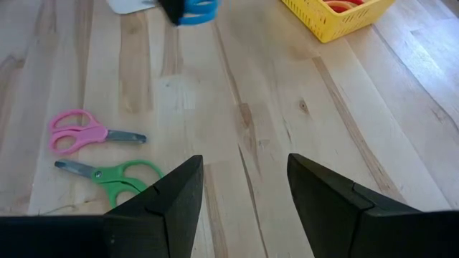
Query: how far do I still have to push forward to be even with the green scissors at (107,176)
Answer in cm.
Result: Around 10.9cm
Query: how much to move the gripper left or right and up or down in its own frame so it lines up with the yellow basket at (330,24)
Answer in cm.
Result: Right 11.3cm, up 7.3cm
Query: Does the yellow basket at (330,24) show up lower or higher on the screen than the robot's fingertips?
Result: Higher
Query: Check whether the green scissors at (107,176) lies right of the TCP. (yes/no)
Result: No
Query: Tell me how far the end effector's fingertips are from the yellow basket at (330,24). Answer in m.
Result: Around 0.249m
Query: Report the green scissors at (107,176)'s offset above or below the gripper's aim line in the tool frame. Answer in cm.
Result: Down 7.5cm
